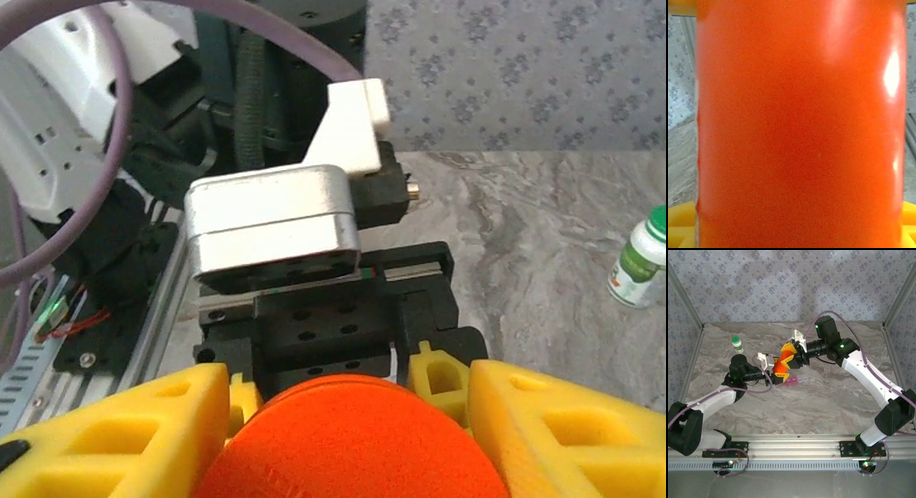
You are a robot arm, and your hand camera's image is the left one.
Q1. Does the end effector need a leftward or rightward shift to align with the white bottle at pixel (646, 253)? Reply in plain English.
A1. To bring the tool in line with the white bottle at pixel (646, 253), nudge it right.

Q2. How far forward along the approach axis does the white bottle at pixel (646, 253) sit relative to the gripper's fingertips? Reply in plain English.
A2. The forward distance from the fingertips along the approach axis to the white bottle at pixel (646, 253) is 30.6 cm.

